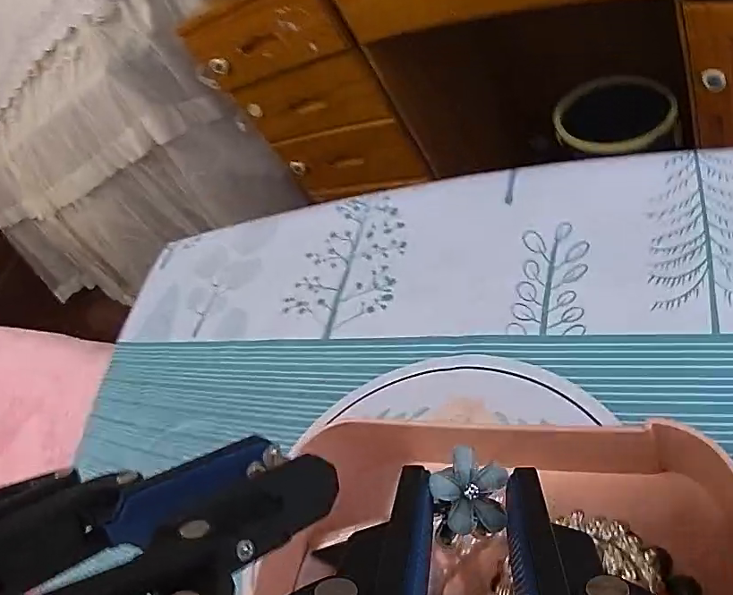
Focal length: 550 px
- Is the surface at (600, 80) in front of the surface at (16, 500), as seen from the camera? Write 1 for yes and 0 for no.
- 0
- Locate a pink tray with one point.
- (700, 454)
